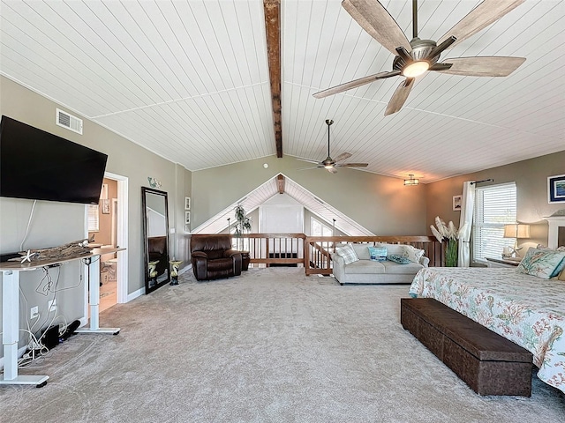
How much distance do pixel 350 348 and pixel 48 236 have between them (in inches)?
129

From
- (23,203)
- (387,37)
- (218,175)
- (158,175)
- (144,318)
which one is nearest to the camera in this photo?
(387,37)

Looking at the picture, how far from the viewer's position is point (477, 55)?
2354 millimetres

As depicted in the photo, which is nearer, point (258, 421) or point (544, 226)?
point (258, 421)

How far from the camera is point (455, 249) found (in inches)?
217

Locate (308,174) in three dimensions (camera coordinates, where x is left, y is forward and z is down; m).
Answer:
(-0.69, 7.13, -0.96)

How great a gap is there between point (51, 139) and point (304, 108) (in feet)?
10.2

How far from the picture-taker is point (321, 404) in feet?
6.20

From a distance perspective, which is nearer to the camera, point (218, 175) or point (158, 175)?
point (158, 175)

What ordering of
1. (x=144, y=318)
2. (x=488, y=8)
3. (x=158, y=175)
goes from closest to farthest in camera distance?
(x=488, y=8) < (x=144, y=318) < (x=158, y=175)

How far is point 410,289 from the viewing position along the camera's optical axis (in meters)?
3.75

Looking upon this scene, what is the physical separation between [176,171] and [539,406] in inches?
247

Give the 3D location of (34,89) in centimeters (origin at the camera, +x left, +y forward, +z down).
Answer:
(234, 256, -115)

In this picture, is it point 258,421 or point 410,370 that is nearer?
point 258,421

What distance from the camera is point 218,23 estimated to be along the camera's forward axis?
225 centimetres

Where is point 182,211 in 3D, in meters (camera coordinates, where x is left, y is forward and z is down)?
(2.37, 6.40, -0.01)

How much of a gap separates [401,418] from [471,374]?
2.31ft

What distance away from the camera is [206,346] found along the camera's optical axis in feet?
9.00

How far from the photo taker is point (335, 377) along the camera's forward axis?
221 cm

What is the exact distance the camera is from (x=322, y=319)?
11.4ft

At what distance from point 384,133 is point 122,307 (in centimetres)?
487

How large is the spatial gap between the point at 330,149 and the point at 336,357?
4.37 metres

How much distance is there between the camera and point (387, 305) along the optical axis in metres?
4.01
